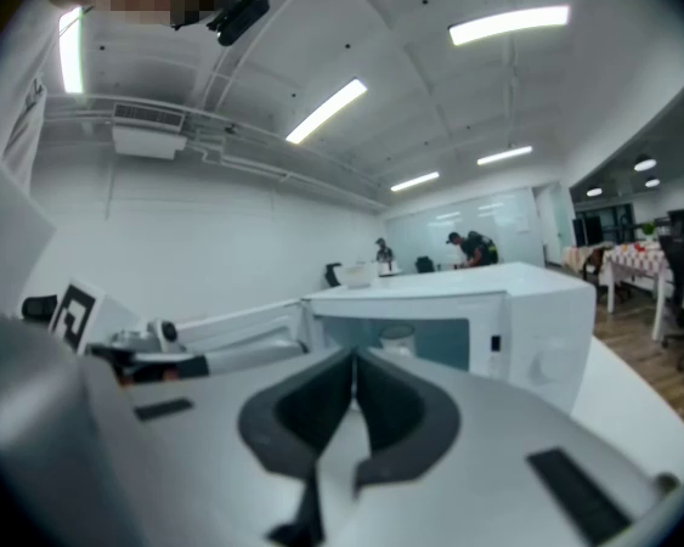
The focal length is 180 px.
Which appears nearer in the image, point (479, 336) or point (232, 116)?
point (479, 336)

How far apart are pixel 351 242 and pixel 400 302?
458.0cm

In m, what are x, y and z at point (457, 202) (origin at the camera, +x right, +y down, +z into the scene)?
(3.175, -1.940, 4.271)

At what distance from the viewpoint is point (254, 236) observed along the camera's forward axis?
3.02 metres

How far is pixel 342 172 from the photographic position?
438.1 cm

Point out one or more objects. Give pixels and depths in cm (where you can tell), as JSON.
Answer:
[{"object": "cup", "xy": [399, 343], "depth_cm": 34.1}, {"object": "microwave", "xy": [530, 319]}]

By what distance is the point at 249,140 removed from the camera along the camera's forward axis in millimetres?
2395

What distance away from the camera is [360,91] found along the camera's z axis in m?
1.38

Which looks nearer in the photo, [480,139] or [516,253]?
[480,139]

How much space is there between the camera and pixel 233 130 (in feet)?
5.59

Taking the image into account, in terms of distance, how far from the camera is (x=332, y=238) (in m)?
4.27

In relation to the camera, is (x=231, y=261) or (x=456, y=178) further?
(x=456, y=178)

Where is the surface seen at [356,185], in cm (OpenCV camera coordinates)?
(39.1, -246.4, 476.4)

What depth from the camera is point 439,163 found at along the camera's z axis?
4.28 m

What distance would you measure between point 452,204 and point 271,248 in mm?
4736

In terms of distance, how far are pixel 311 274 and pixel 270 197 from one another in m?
1.74

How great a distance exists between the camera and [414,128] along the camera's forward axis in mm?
3054

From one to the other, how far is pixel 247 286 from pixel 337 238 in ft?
7.72
